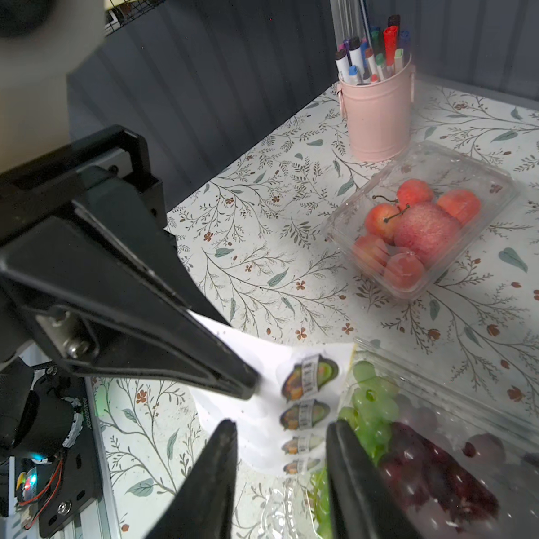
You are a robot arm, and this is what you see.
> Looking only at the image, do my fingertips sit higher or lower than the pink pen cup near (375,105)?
Lower.
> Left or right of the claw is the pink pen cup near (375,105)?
Right.
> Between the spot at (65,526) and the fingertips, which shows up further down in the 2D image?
The spot at (65,526).
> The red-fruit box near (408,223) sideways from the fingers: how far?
13 cm to the right.
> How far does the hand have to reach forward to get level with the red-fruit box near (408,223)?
25 cm.
